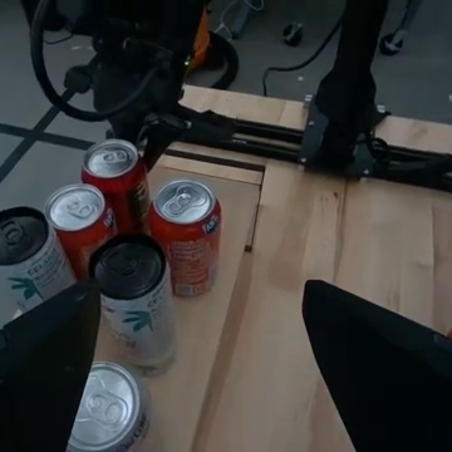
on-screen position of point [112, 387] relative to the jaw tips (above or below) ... below
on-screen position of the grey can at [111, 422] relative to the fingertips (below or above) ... below
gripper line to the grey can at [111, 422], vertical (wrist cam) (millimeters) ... 139 down
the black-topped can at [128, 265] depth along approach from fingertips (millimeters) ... 159
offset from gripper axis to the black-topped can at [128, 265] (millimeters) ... 38 to the left, 64 down
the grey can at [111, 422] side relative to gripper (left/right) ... left
